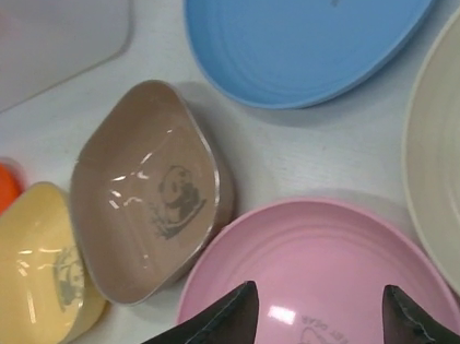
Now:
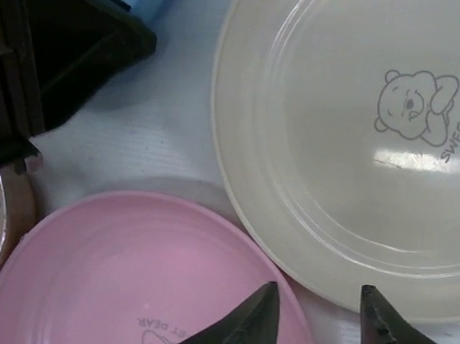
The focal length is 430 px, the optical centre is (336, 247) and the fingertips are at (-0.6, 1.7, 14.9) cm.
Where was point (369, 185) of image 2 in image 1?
out of view
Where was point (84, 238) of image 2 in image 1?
[268, 237]
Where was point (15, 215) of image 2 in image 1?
[222, 210]
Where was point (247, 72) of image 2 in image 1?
[442, 102]
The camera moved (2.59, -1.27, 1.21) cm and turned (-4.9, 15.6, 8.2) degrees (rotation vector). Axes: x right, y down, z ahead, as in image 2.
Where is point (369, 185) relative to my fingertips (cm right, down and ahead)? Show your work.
In image 1: out of view, so can't triangulate
Depth by eye ≈ 21.5 cm
Right of the camera = (x − centre x) × depth / focal length = (369 − 336) × 21.5 / 430 = 1.6 cm
Down from the camera = (y − centre y) × depth / focal length = (185 − 247) × 21.5 / 430 = -3.1 cm
Offset = (right, down, depth) − fingertips = (1.6, -3.1, 21.5) − (-0.6, 1.7, 14.9) = (2.2, -4.8, 6.6) cm
Would the fingertips close on that exact spot? no
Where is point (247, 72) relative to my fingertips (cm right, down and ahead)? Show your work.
In image 1: (442, 102)
Lens distortion: small
With the camera's turn undone = (442, 102) rotated by (4.9, -15.6, -8.2) degrees = (300, 58)
Disparity in x = 300 − 247 = 53 px
Pixels from centre = 300 − 336 = -36 px
Depth = (focal length × move right − pixels from centre × move ahead) / disparity = (430 × 2.59 − (-36) × 1.21) / 53 = (1113.7 − (-43.56)) / 53 = 1157.26 / 53 = 21.8 cm
Right of the camera = (x − centre x) × depth / focal length = (247 − 336) × 21.8 / 430 = -4.5 cm
Down from the camera = (y − centre y) × depth / focal length = (72 − 247) × 21.8 / 430 = -8.9 cm
Offset = (right, down, depth) − fingertips = (-4.5, -8.9, 21.8) − (-0.6, 1.7, 14.9) = (-3.9, -10.6, 6.9) cm
Would the fingertips close on that exact spot? no
